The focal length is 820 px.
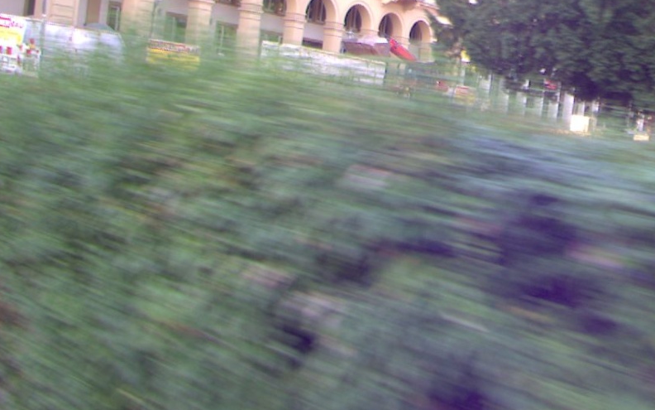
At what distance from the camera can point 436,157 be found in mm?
2346

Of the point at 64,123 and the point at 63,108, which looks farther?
the point at 63,108

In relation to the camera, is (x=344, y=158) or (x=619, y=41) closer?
(x=344, y=158)

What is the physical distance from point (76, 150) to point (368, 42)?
138ft

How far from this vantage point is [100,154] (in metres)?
3.16

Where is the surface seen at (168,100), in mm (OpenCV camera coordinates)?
(-591, -391, 3295)

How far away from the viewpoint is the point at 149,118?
2957 mm

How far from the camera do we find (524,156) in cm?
258

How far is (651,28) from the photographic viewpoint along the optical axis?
17.0 metres

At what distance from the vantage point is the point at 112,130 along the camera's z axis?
2.98 m

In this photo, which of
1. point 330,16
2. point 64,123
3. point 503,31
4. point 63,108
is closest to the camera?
point 64,123

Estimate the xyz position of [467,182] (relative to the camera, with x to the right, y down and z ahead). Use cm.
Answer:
(39, -6, 226)

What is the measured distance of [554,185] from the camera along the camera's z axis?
224 centimetres

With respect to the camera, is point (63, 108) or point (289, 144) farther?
point (63, 108)

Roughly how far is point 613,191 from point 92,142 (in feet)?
6.86

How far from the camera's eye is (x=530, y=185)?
214 cm

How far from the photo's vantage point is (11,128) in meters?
3.39

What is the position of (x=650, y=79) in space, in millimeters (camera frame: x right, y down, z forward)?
(7592, -2788, 18185)

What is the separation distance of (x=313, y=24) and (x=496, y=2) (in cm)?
3463

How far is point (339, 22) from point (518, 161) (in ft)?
154

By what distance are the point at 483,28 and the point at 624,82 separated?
360 centimetres

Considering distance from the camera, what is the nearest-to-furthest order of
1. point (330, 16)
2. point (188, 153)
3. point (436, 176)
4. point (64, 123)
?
point (436, 176) < point (188, 153) < point (64, 123) < point (330, 16)

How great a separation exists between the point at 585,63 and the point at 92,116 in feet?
54.5
